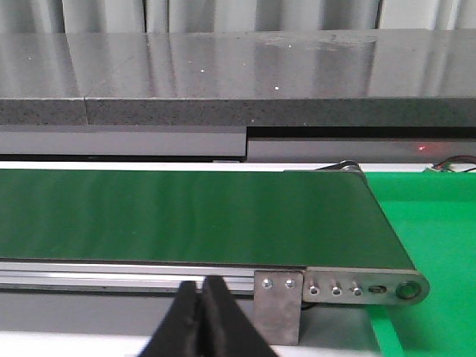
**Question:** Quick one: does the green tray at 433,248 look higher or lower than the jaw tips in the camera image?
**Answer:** higher

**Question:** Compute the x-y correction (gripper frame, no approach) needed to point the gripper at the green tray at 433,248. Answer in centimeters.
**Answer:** right by 22.3 centimetres, down by 11.9 centimetres

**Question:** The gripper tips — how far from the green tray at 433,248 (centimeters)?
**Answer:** 36.4 centimetres

